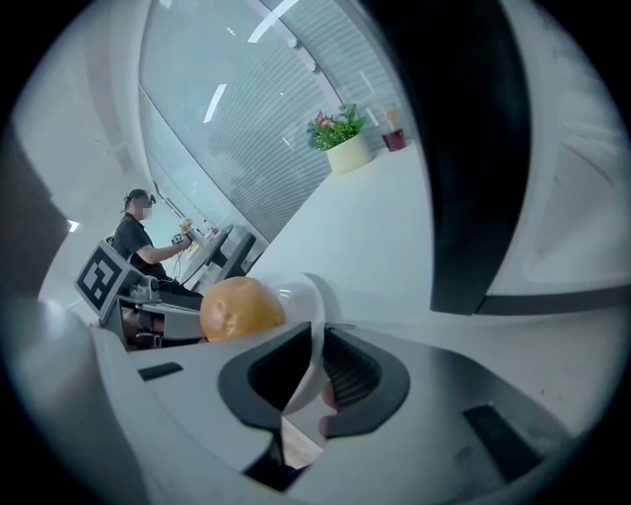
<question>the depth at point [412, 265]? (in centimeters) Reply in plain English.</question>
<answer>Somewhere near 11.2 cm.</answer>
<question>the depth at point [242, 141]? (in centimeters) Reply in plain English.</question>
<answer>Somewhere near 61.6 cm.</answer>
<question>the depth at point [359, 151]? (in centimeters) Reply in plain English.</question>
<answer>Somewhere near 34.0 cm.</answer>
